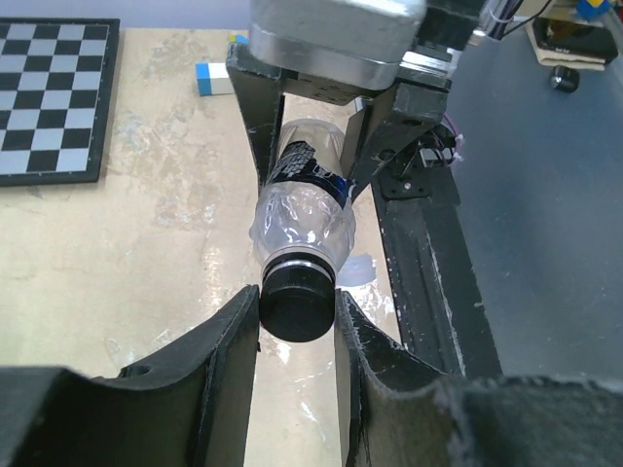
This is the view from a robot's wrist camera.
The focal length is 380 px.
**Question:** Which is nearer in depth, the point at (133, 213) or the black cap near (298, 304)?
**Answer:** The black cap near (298, 304).

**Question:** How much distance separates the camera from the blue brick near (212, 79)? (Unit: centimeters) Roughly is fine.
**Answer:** 57 cm.

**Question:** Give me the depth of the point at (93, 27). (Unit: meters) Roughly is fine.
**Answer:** 0.60 m.

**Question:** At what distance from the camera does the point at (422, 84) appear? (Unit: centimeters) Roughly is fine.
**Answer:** 15 cm.

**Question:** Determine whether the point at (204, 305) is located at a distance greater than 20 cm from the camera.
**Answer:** Yes.

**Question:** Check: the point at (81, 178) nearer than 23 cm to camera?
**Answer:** No.

